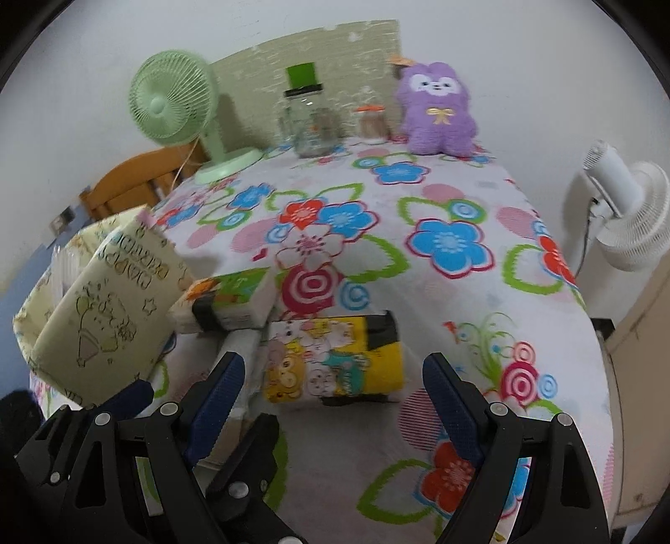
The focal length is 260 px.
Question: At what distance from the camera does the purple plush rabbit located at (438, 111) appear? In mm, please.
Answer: 332 millimeters

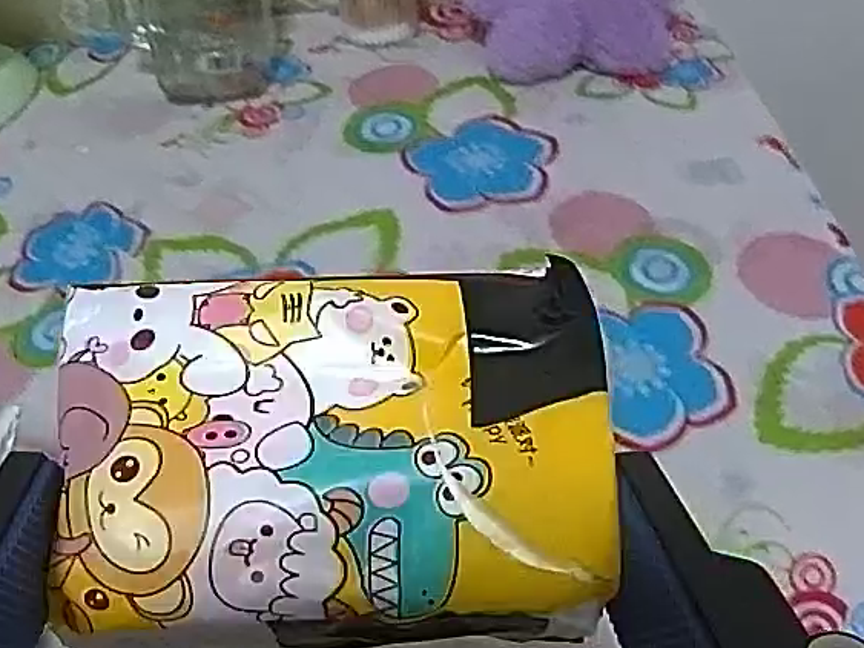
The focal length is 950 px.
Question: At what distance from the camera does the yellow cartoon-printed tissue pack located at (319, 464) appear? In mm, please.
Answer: 111 millimeters

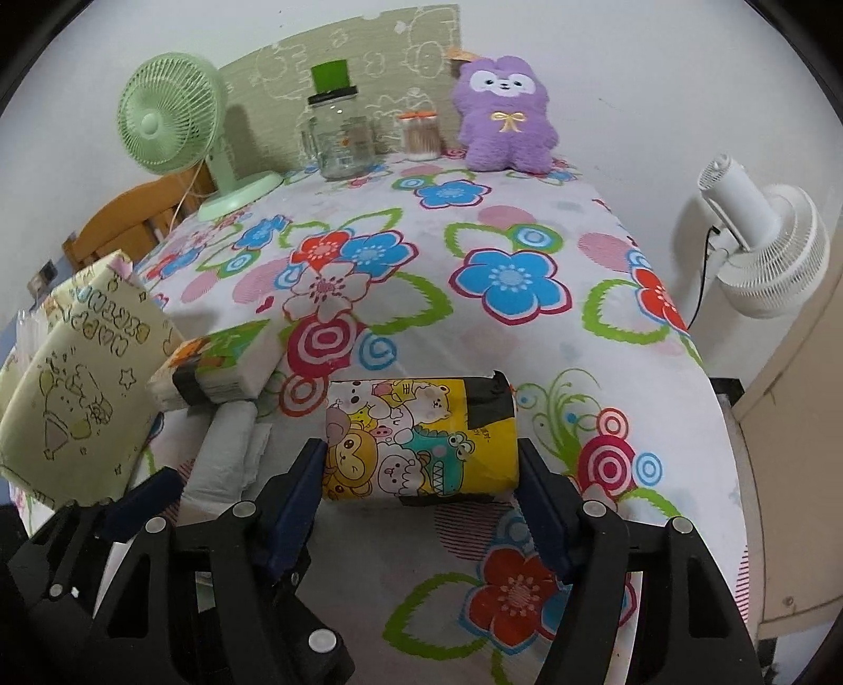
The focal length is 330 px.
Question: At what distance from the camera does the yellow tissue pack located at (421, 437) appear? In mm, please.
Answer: 111 millimeters

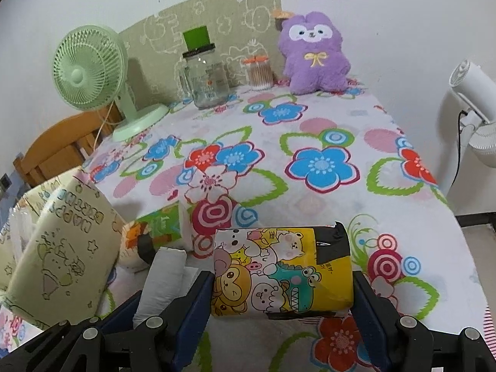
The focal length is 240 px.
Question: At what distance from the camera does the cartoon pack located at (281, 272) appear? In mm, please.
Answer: 111 millimeters

